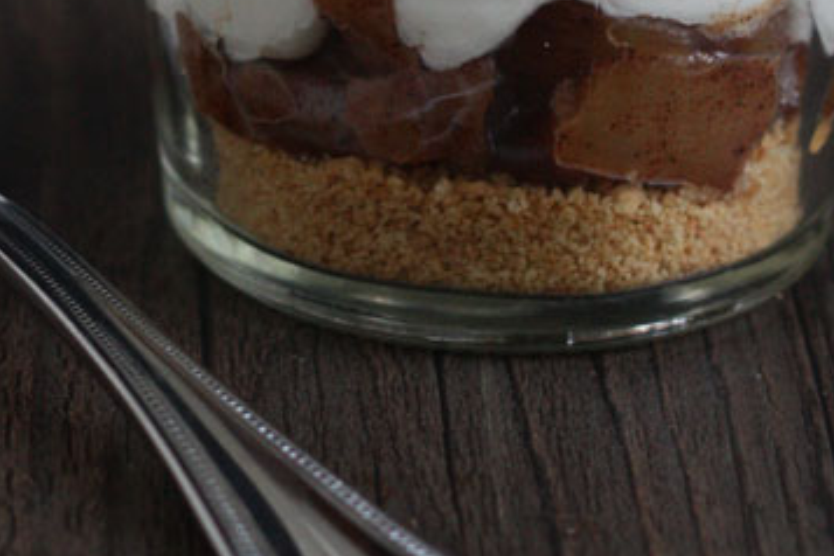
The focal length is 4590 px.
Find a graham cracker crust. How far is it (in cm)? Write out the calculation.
Pixel: (501, 220)
Edges: (218, 204), (793, 230)
Apparent size = sqrt((793 - 218)^2 + (230 - 204)^2) = 576 px
True size ≈ 4.8 cm
Depth = focal length * true size / apparent size = 4590 * 4.8 / 576 = 38.2 cm
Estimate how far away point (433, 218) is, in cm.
38.1
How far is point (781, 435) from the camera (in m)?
0.376
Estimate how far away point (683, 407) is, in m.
0.379
